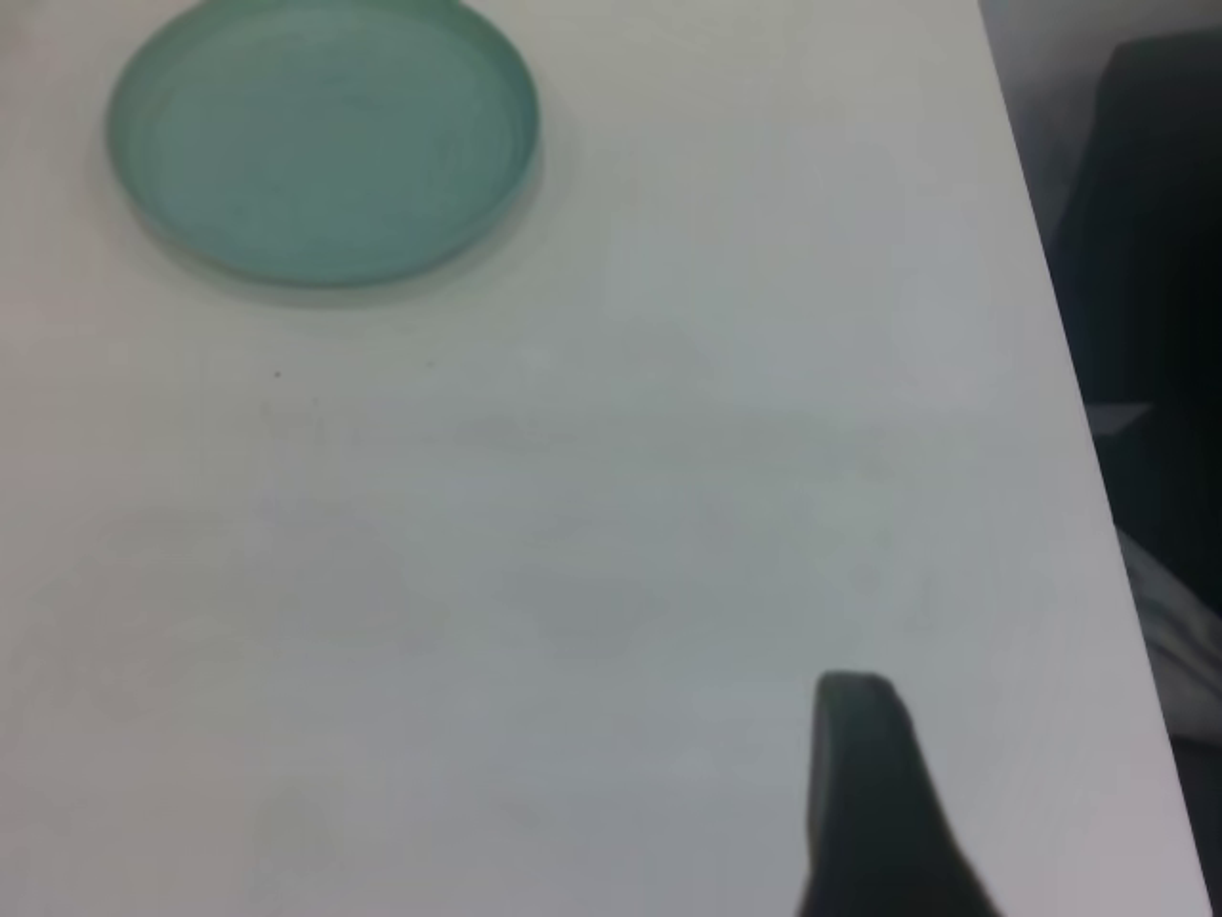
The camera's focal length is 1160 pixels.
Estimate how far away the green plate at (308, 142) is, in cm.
54.5
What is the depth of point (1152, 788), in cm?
44.2
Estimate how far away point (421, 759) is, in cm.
43.0
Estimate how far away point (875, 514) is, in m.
0.494
